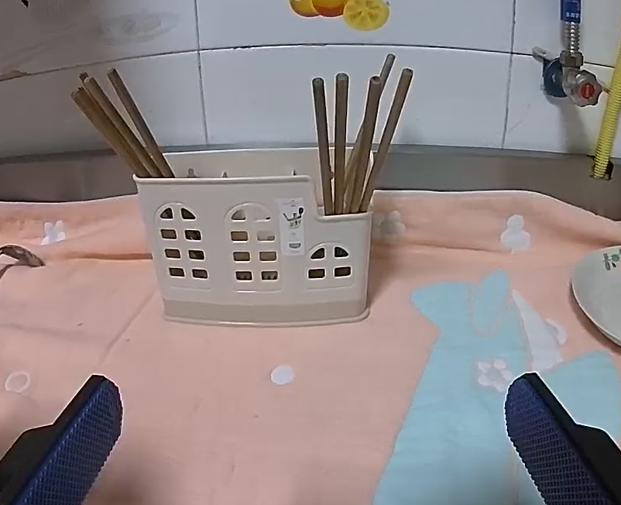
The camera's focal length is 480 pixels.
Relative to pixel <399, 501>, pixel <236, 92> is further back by 21.6 centimetres.
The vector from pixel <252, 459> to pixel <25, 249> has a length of 38.8 centimetres.
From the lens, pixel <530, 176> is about 47.7 centimetres away.
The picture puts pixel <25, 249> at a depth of 49.9 centimetres.
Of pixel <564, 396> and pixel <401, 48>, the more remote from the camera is pixel <401, 48>.
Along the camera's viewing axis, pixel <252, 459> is 30.1 centimetres out.
